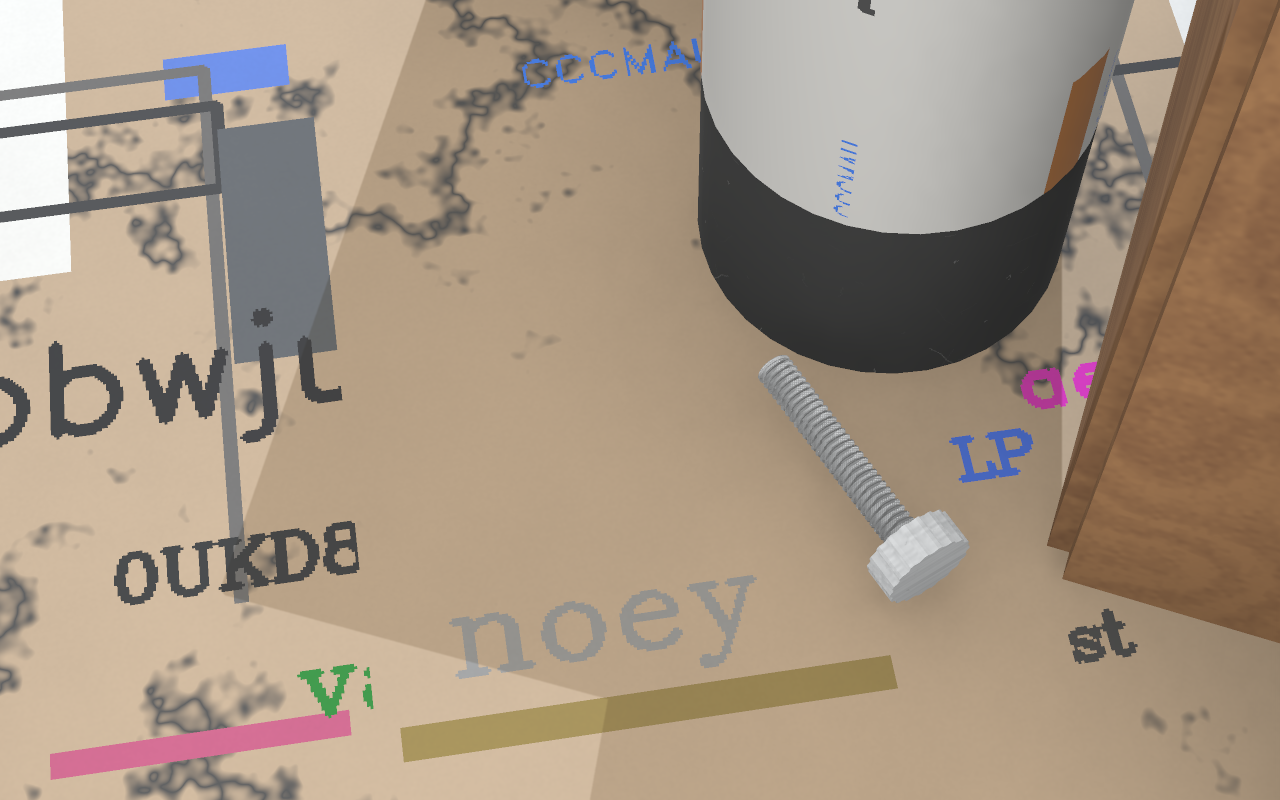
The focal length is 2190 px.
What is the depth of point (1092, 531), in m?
0.313
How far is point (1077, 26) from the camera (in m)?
0.279
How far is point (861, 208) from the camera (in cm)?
30.8
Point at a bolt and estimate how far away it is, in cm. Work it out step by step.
Position in the image: (902, 536)
Endpoints: (771, 360), (937, 581)
Size in the image = √((937 - 771)² + (581 - 360)²) = 276 px
True size ≈ 4.2 cm
Distance = focal length × true size / size in the image = 2190 × 4.2 / 276 = 33.3 cm
